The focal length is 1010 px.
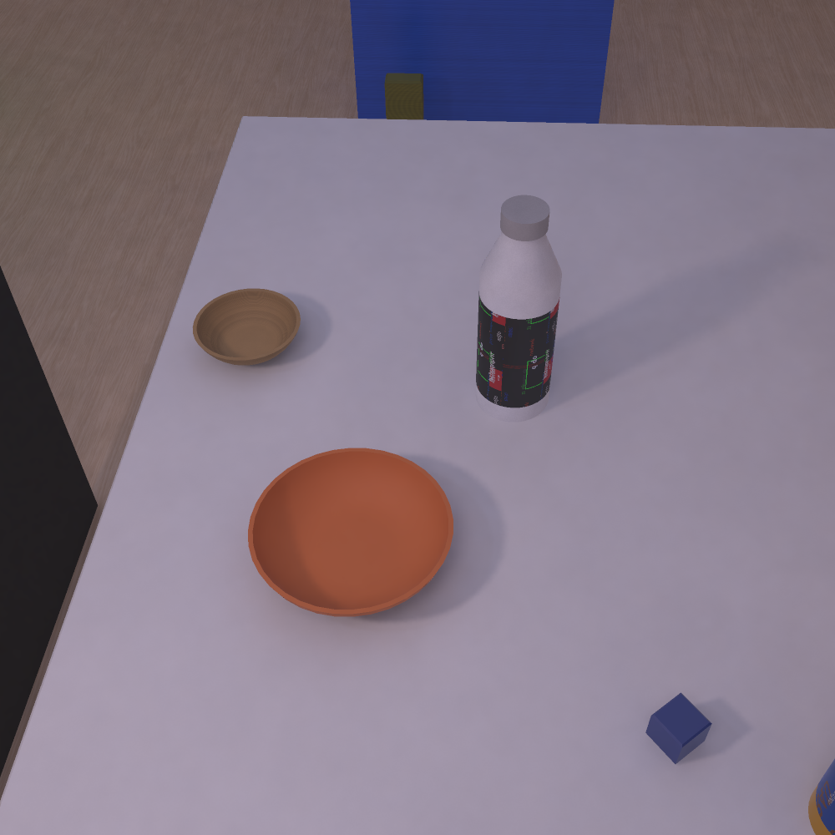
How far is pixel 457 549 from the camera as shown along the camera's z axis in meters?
0.648

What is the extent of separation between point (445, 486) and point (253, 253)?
30.2cm

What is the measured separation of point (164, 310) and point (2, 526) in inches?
27.41

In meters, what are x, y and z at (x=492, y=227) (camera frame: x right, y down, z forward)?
(0.065, -0.166, 0.879)

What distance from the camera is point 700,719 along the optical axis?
54.2 cm

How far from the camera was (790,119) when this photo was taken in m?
2.236

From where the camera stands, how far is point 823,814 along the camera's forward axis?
50.9 centimetres

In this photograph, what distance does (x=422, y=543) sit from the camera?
64.1 centimetres

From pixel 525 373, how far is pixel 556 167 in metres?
0.329

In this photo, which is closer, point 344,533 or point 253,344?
point 344,533

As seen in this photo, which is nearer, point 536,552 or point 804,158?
point 536,552

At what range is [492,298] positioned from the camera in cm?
64.8

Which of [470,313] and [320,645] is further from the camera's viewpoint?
[470,313]

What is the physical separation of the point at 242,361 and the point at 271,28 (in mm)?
2080

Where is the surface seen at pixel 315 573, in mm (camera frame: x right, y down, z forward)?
(-64, 98, 633)

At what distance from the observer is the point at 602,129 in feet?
3.223

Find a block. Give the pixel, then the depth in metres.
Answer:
[678,728], 0.539 metres

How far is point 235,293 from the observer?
790 millimetres
